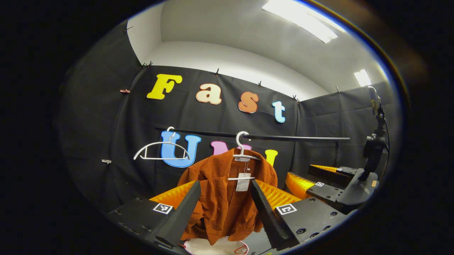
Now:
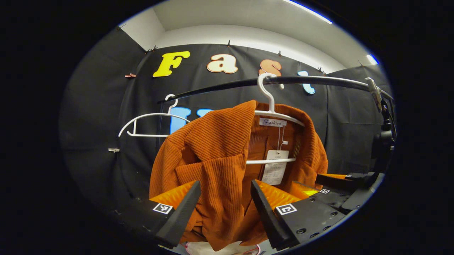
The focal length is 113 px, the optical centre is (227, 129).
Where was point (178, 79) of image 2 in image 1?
[169, 105]
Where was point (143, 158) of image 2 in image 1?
[133, 170]
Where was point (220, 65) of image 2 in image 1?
[207, 95]
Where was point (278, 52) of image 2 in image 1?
[259, 83]
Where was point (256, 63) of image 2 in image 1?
[237, 95]
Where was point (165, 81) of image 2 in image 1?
[157, 104]
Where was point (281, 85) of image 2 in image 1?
[250, 139]
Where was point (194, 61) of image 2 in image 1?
[185, 87]
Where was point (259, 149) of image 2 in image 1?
[234, 172]
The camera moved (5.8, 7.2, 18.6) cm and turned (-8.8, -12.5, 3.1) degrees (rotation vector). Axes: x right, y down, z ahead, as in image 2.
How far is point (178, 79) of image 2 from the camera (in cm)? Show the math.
In image 1: (169, 105)
Lens distortion: too large to triangulate
Estimated depth ≈ 72.4 cm
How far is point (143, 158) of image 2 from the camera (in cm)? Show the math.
In image 1: (133, 170)
Lens distortion: too large to triangulate
Estimated depth ≈ 69.0 cm
